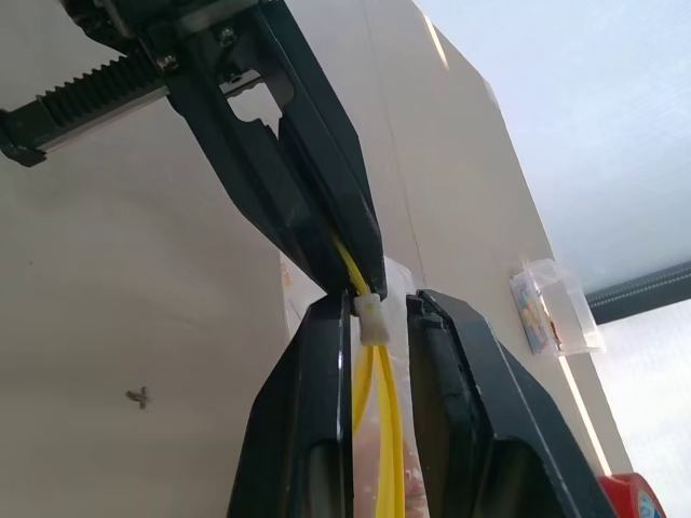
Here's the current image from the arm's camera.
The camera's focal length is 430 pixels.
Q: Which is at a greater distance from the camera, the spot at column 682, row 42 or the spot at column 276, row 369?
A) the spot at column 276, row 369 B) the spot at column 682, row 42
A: B)
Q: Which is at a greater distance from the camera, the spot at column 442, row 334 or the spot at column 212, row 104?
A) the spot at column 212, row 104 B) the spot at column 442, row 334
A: A)
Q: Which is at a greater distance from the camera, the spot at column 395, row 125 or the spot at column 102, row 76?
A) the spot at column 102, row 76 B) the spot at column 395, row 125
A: B)
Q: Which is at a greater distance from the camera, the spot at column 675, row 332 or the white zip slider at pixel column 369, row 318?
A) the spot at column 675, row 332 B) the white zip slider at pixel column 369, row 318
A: A)
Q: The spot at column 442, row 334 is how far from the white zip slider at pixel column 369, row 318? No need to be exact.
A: 3 cm
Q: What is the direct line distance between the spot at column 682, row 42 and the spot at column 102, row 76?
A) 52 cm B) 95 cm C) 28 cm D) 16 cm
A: B)
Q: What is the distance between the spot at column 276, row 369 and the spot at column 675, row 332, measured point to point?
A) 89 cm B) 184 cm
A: A)
